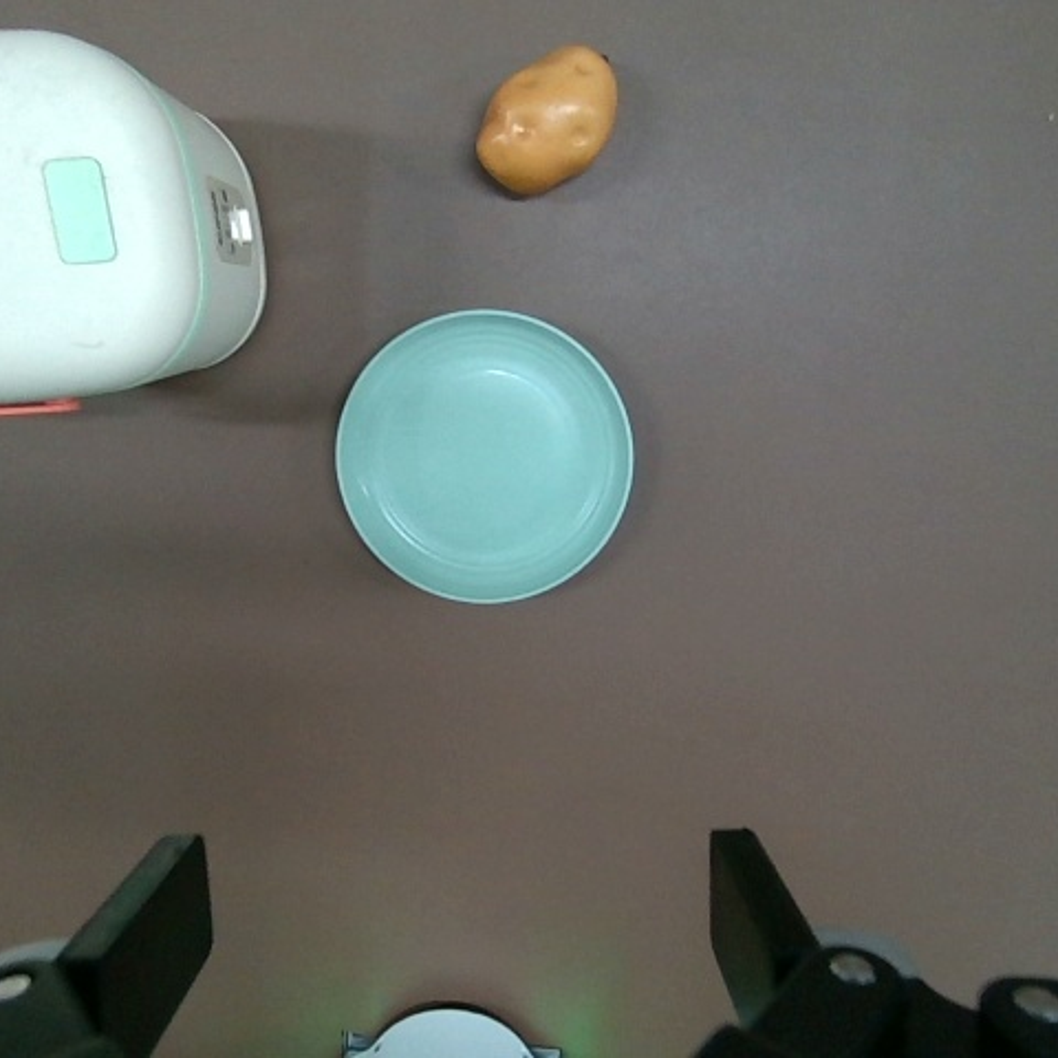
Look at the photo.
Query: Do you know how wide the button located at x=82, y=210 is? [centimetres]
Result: 2.6
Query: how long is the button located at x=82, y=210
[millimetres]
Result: 45
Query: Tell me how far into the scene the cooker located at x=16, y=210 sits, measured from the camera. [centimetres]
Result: 37.4
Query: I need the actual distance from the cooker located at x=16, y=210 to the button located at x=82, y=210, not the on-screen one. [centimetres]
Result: 2.9
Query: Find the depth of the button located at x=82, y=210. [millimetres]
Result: 374
